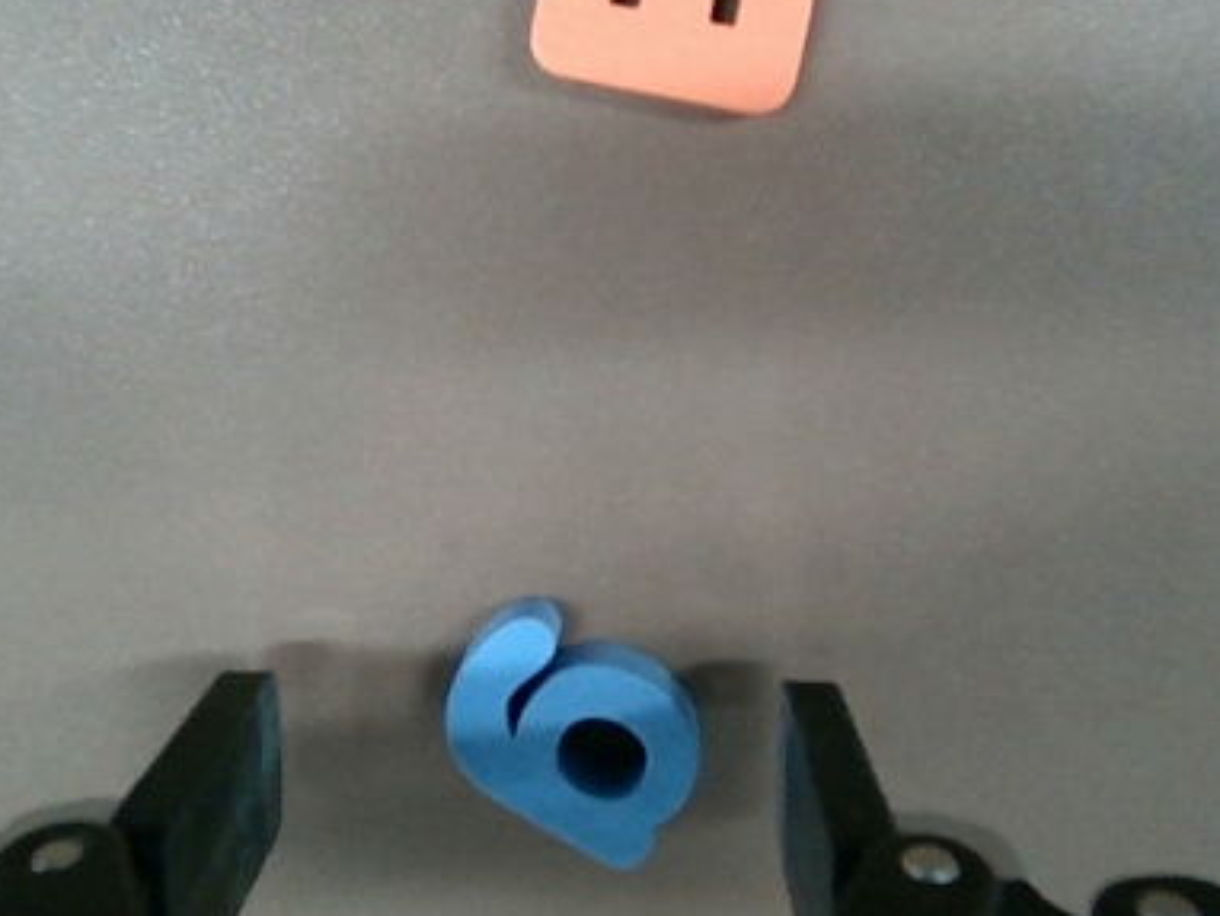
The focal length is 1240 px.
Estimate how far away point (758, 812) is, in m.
0.16
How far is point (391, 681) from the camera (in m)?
0.16
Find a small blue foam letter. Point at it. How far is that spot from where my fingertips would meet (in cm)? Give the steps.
Where the fingertips would meet: pixel (526, 768), depth ≈ 16.4 cm
Small blue foam letter: pixel (576, 735), depth ≈ 16.1 cm
Forward = object depth - fingertip depth = 16.1 - 16.4 = -0.3 cm
Right of the fingertips ≈ 0.7 cm
Down from the fingertips ≈ -0.6 cm
Straight-line distance = √(forward² + right² + down²) = √((-0.3)² + 0.7² + (-0.6)²) = 1.0 cm
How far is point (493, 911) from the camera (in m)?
0.17
